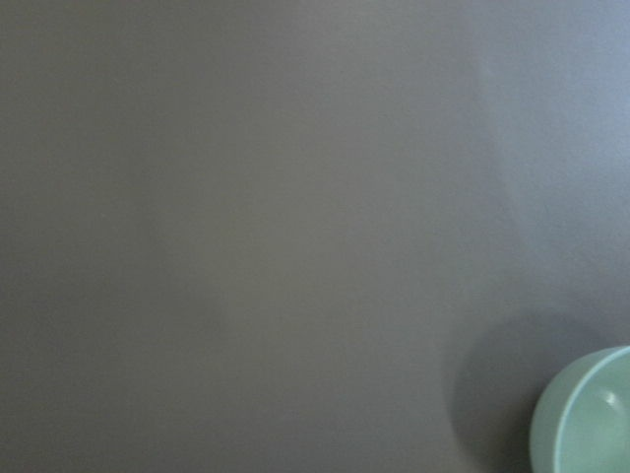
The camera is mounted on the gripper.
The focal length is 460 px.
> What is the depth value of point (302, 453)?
About 28.1 centimeters
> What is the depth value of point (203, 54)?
About 29.6 centimeters
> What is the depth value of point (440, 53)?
About 32.5 centimeters
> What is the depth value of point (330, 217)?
About 29.9 centimeters
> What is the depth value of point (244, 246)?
About 28.8 centimeters
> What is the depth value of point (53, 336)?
About 26.5 centimeters
